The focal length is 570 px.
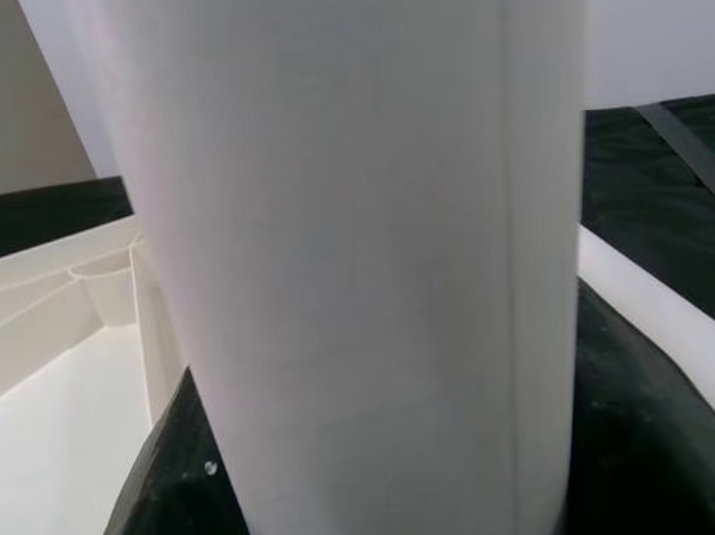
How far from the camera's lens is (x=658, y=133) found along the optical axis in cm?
45.2

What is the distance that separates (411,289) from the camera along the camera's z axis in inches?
2.38

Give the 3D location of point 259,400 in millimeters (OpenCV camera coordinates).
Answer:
(-10, 14, 58)

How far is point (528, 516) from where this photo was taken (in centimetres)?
6.1

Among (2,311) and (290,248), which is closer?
(290,248)

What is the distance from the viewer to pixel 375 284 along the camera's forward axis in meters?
0.060

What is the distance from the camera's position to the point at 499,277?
0.201ft

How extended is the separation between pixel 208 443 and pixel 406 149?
0.037 meters

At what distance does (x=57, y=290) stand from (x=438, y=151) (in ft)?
0.922

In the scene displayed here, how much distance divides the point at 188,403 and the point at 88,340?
26.7 centimetres

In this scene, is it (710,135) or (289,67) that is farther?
(710,135)

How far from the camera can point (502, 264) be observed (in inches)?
2.40

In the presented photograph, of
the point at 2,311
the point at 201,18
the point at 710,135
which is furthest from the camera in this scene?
the point at 710,135

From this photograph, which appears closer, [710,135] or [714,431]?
[714,431]

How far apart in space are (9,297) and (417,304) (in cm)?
27.3

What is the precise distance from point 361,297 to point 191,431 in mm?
24

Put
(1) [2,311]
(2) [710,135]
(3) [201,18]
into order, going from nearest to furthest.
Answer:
(3) [201,18]
(1) [2,311]
(2) [710,135]

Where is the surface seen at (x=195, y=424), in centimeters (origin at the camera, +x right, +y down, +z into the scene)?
(-1.8, 1.7, 6.2)

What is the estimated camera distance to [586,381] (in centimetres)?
6.3

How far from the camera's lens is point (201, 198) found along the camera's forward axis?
0.058 meters

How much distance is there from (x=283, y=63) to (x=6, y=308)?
0.274 metres

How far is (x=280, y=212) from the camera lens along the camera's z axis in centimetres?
5.8

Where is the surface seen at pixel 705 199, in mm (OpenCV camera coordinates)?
(218, -43, 361)
